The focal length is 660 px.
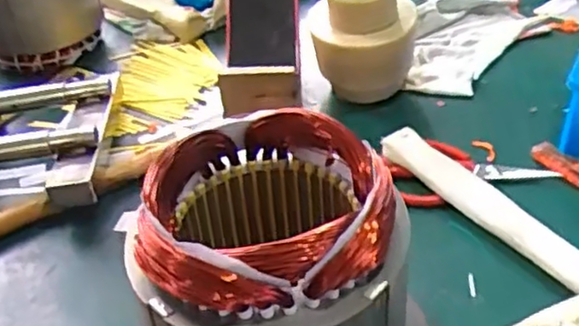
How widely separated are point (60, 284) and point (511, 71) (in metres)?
0.511

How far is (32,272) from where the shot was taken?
548 mm

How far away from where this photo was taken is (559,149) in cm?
59.7

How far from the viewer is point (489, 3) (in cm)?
84.2

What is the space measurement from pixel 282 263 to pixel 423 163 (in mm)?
319

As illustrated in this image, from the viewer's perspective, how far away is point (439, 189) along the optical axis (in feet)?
1.918

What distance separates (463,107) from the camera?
2.269 feet

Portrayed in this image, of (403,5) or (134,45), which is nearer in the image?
(403,5)

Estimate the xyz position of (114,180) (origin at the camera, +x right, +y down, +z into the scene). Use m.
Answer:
(-0.161, 0.015, 0.615)

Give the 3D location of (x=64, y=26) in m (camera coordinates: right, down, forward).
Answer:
(-0.260, -0.158, 0.764)

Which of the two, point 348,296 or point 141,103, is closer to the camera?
point 348,296

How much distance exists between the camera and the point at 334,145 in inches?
15.55

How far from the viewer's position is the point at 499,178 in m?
0.594

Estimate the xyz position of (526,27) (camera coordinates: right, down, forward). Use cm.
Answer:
(29.1, -16.6, 79.4)

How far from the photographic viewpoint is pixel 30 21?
738mm

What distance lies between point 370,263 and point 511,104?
41.4 centimetres

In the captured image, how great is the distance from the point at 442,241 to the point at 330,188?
17.6 centimetres

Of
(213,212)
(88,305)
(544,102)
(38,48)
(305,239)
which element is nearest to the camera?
(305,239)

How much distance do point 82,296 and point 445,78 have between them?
43.0 cm

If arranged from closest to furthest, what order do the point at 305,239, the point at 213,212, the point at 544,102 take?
the point at 305,239 → the point at 213,212 → the point at 544,102

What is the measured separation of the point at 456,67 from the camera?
0.733m

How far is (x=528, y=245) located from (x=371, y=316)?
0.765ft

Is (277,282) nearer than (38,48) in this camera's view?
Yes
